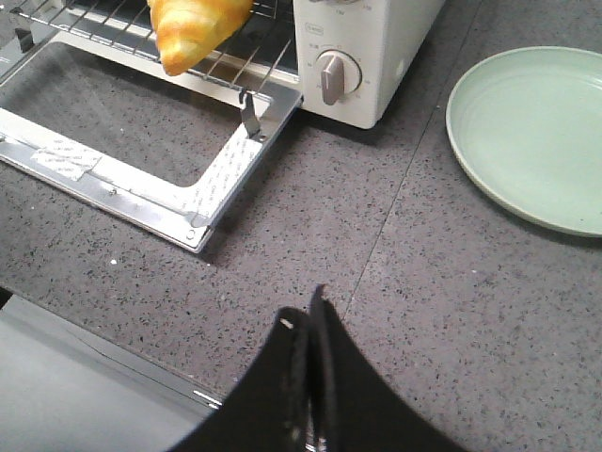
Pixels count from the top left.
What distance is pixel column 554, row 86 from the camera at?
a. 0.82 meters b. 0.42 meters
b
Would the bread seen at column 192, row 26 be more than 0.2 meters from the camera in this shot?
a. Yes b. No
a
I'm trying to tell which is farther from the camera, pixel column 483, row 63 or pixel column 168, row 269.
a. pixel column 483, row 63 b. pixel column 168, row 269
a
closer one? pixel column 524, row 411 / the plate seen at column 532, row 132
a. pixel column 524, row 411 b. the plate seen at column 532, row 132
a
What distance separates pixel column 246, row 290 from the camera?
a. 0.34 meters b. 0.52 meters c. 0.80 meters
a
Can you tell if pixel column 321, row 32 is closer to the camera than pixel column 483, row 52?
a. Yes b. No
a
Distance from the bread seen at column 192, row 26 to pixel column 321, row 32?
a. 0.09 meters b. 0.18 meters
a
